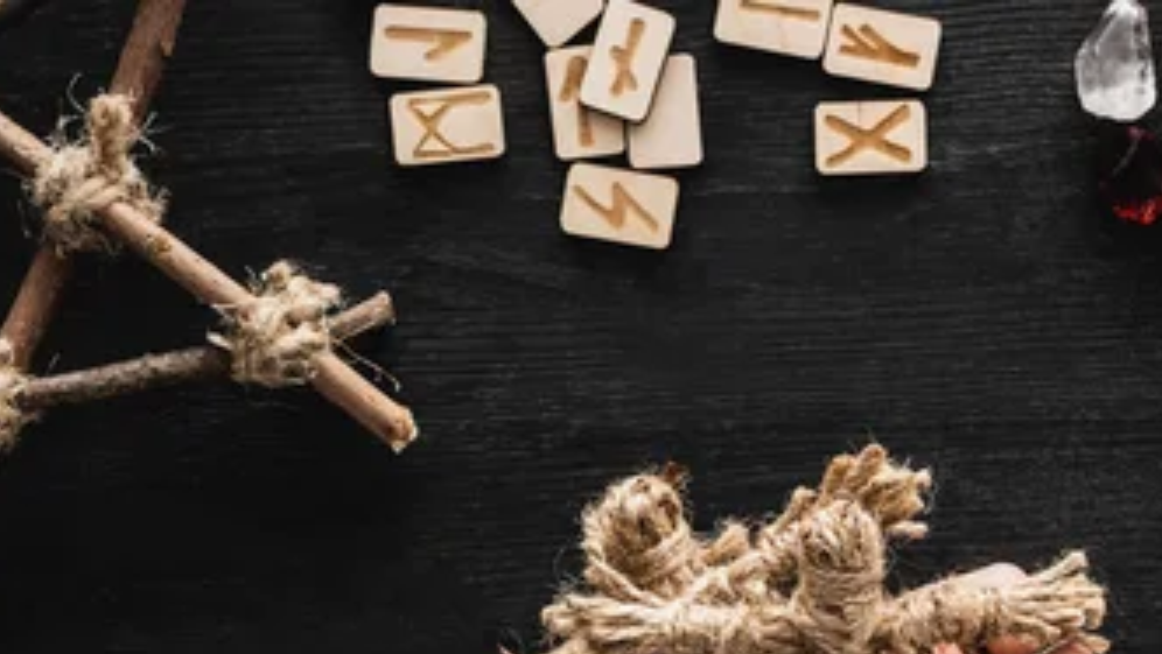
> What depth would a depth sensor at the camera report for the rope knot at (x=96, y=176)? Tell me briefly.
The rope knot at (x=96, y=176) sits 72.8 cm from the camera.
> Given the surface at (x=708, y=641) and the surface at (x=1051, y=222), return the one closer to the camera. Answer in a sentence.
Depth-wise, of the surface at (x=708, y=641) and the surface at (x=1051, y=222), the nearer is the surface at (x=708, y=641).
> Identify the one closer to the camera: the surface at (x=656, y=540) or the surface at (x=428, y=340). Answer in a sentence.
Weighing the surface at (x=656, y=540) against the surface at (x=428, y=340) for camera distance, the nearer is the surface at (x=656, y=540).
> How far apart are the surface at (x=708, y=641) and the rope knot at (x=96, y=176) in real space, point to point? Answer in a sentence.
The 3D distance between the surface at (x=708, y=641) and the rope knot at (x=96, y=176) comes to 21.6 cm.
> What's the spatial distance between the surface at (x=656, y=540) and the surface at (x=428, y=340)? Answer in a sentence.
The straight-line distance between the surface at (x=656, y=540) and the surface at (x=428, y=340) is 13.9 cm.
